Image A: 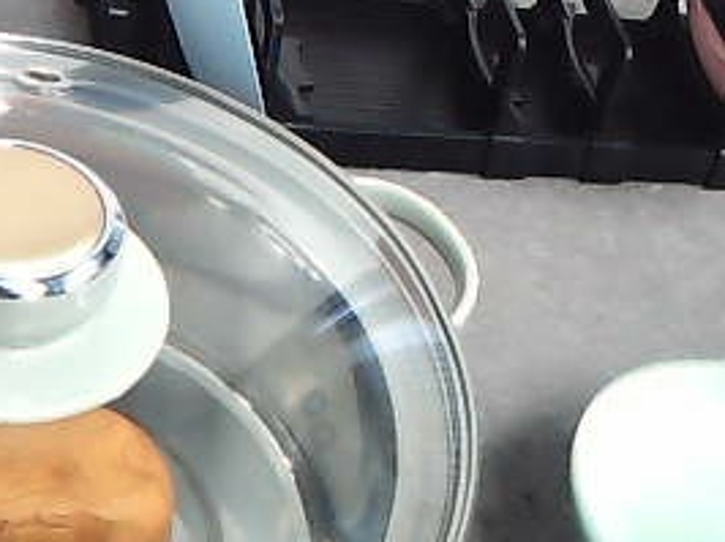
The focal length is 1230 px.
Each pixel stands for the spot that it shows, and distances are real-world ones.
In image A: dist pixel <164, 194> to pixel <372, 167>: 22.9 cm.
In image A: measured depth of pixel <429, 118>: 64.1 cm.
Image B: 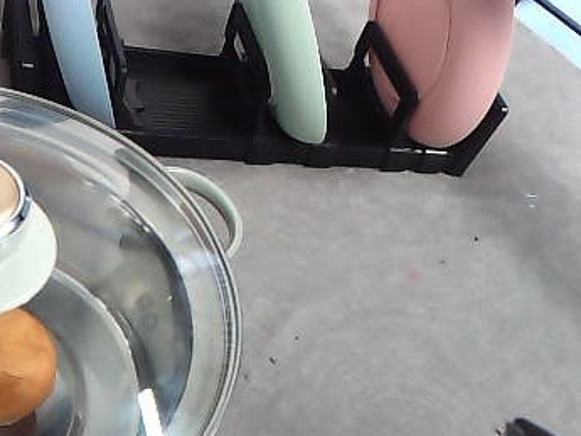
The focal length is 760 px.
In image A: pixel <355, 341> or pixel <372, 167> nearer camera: Pixel <355, 341>.
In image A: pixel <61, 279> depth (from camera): 26.7 cm.
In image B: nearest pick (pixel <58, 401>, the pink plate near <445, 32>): Pixel <58, 401>.
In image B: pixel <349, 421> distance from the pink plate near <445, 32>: 30.6 cm.
